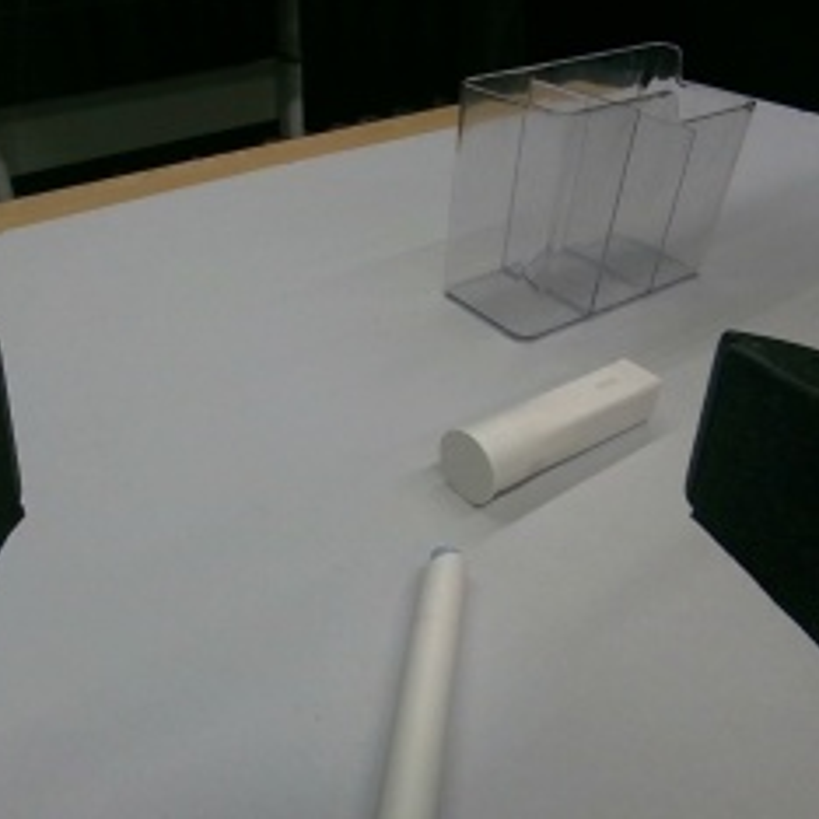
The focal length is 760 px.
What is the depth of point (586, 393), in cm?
27.9
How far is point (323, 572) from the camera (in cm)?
24.2
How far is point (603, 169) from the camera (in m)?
0.311
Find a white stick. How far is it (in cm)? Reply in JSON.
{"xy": [418, 750], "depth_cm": 18.4}
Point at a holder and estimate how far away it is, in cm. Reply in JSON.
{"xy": [596, 145], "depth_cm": 30.0}
